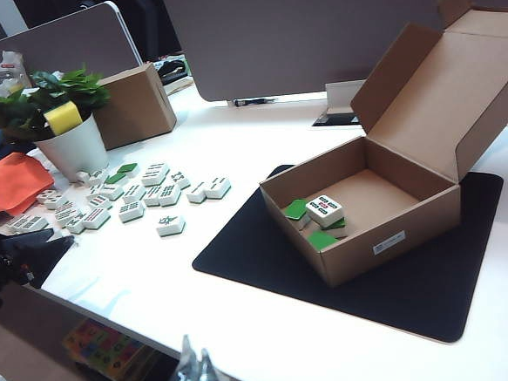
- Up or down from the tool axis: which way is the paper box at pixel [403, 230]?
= down
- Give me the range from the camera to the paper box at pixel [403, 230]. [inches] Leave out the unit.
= 18.3
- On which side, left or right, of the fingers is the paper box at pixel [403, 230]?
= right
